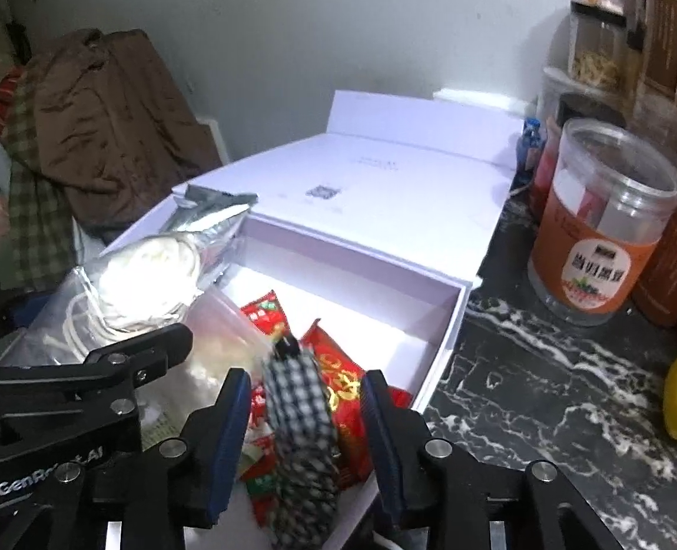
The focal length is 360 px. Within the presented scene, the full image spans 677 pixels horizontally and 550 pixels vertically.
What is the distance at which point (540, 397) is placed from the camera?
0.586 ft

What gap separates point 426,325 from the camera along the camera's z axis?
0.652ft

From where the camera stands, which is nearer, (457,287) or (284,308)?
(457,287)

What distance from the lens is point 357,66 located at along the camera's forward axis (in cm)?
45.1

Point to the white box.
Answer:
(442,317)

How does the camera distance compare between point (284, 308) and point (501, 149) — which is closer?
point (284, 308)

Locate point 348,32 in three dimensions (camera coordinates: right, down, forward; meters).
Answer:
(0.021, -0.333, 0.418)

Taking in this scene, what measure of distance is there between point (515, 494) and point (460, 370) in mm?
138

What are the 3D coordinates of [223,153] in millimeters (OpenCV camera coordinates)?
(-269, -290, 799)

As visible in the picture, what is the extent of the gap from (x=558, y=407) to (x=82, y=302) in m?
0.256

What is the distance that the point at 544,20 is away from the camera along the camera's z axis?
0.261m

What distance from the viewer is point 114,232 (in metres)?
0.630

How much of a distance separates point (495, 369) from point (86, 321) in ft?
0.712

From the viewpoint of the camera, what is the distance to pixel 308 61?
0.493m

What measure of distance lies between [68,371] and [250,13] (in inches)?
24.15

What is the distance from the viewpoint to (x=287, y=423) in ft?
0.438

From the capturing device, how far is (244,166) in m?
0.292

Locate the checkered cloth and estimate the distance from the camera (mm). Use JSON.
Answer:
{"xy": [301, 440], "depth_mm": 132}

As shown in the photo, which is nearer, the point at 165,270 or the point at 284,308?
the point at 165,270
